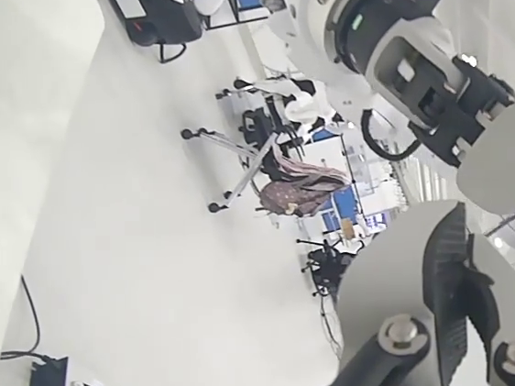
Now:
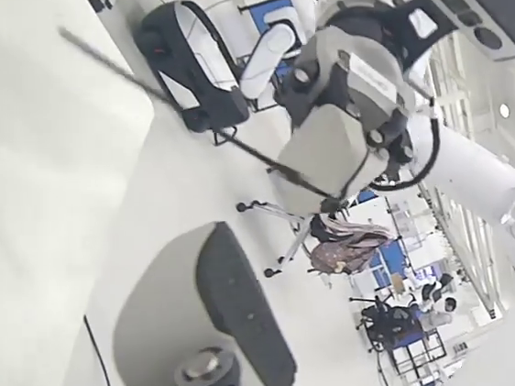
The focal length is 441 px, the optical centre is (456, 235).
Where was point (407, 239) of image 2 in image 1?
[359, 184]
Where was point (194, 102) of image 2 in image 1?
[140, 11]
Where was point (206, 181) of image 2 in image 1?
[150, 102]
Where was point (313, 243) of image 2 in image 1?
[264, 181]
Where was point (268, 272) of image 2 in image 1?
[213, 207]
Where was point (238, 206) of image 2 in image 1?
[183, 133]
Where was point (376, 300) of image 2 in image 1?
[324, 244]
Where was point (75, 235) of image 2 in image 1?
[15, 173]
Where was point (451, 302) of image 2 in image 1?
hidden
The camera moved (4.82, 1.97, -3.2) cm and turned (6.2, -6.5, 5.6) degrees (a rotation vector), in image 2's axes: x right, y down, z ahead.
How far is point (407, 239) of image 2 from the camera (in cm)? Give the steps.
Match in image 1: (359, 184)
Lens distortion: small
With the camera's turn undone = (359, 184) rotated by (-6.2, 6.5, -5.6) degrees = (409, 239)
Parallax in x = 409 - 407 = 2 px, too small to triangulate
Estimated depth: about 556.7 cm
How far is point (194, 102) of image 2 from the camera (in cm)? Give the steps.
Match in image 1: (140, 11)
Lens distortion: too large to triangulate
Estimated depth: about 239.1 cm
